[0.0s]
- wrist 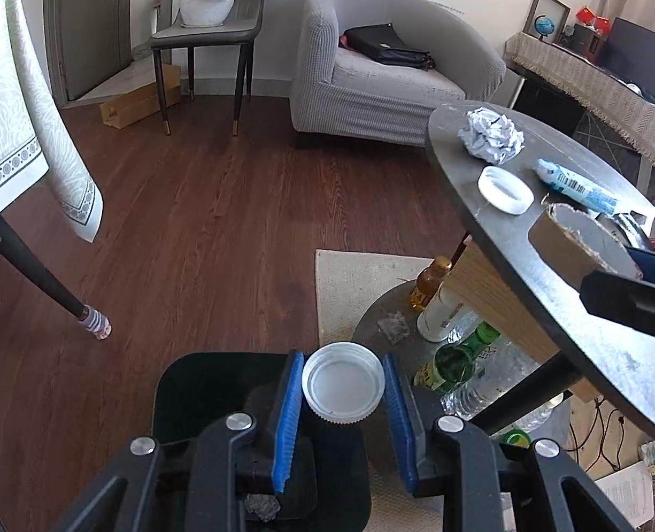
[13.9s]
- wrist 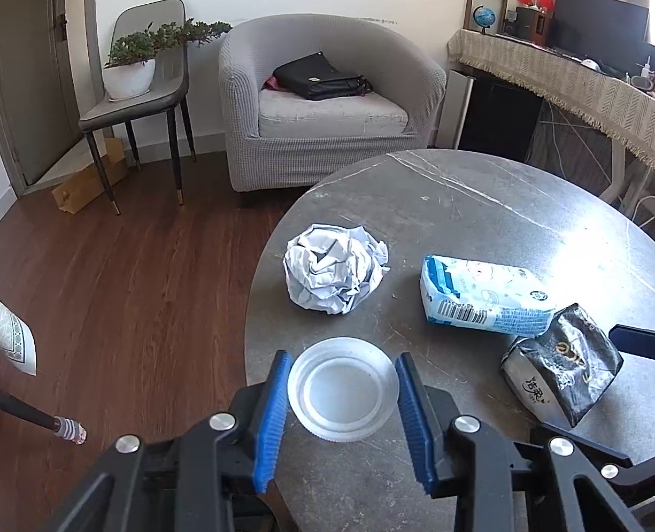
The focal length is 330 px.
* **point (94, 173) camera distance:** 1257 mm.
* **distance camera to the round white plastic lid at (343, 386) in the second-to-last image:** 110 mm.
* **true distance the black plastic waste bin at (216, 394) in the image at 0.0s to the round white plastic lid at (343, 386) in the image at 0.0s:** 374 mm.
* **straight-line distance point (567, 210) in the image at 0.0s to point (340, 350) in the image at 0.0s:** 111 mm.
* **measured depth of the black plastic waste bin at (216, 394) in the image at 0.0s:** 419 mm.
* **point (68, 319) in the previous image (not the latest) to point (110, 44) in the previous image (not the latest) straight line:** 2195 mm.
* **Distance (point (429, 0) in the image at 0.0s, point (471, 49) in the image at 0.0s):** 527 mm.
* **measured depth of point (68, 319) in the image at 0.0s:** 603 mm.
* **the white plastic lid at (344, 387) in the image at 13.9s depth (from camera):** 116 mm.
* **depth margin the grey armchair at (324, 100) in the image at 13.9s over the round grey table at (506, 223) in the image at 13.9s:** 761 mm.
